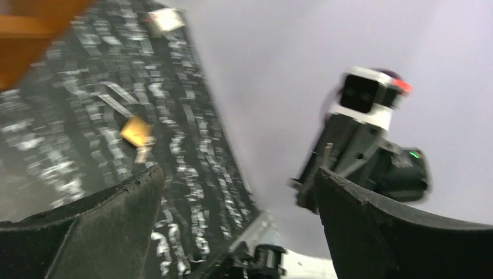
Query: fingertips—the key at (x=136, y=130) distance?
A: 79.7 cm B: 41.2 cm C: 21.3 cm D: 11.0 cm
Result: B
